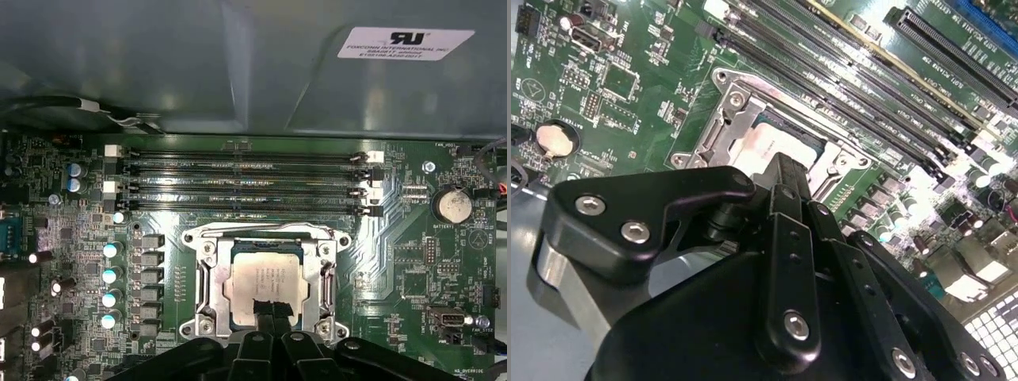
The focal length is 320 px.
(1) Tell me the distance between the camera and the cpu at <265, 279>.
Solution: about 18.4 centimeters
(2) distance from camera to the white sticker at <406, 43>?
Solution: about 8.3 centimeters
(3) Roughly how far is the white sticker at <406, 43> from the cpu at <265, 279> in the actual scene?
Solution: about 13.9 centimeters
